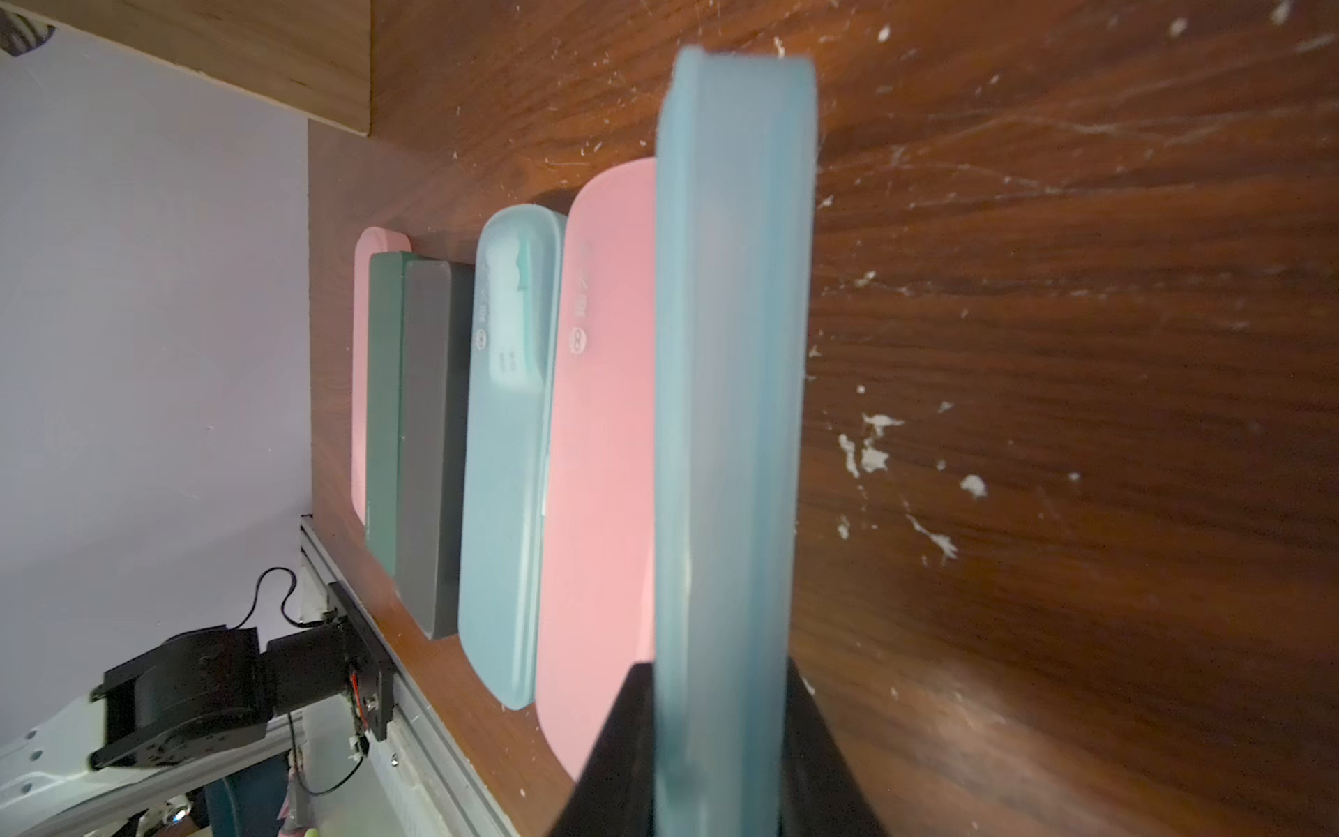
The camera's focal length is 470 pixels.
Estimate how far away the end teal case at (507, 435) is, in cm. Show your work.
True span: about 21.7 cm
Endpoints: (490, 690), (523, 205)
Span in pixels = sqrt((523 - 490)^2 + (690 - 205)^2) = 486 px
Depth = focal length * true span / span in pixels = 470 * 21.7 / 486 = 21.0 cm
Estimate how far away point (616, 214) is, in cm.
16.3
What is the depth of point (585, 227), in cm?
17.4
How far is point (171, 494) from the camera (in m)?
0.574
